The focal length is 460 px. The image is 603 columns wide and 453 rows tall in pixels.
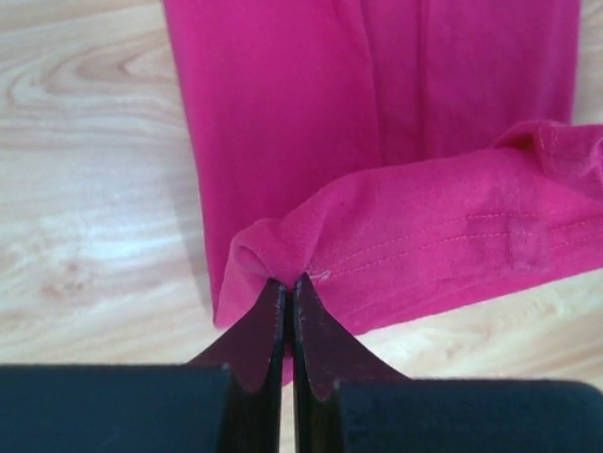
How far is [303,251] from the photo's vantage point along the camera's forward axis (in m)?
0.141

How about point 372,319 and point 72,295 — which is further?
point 72,295

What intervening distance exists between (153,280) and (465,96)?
0.204 metres

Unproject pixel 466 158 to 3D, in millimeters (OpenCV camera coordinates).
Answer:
(57, -23, 159)

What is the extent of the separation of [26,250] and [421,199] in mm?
207

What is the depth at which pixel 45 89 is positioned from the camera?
0.729 ft

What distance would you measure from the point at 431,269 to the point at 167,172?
5.98 inches

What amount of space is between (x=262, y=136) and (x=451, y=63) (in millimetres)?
112

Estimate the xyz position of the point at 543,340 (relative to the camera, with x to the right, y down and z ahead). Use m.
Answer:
(0.170, 0.080, 0.323)

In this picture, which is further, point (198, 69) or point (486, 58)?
point (486, 58)

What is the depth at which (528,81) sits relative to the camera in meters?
0.263

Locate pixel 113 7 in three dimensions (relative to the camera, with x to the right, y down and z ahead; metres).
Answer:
(-0.091, -0.106, 0.219)

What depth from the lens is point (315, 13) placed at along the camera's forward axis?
0.756ft

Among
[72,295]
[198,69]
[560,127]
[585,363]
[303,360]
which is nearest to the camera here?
[303,360]

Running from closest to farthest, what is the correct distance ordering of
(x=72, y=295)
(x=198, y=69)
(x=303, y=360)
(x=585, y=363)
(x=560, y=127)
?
(x=303, y=360) → (x=560, y=127) → (x=198, y=69) → (x=72, y=295) → (x=585, y=363)

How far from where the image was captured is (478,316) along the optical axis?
307 millimetres

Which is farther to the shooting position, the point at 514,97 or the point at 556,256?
the point at 514,97

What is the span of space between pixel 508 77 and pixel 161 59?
19.0 centimetres

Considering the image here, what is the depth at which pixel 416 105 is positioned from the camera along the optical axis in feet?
0.836

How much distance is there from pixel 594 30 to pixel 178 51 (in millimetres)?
238

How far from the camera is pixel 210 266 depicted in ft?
0.849

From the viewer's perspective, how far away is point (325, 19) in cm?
23.2

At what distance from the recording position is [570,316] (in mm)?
322
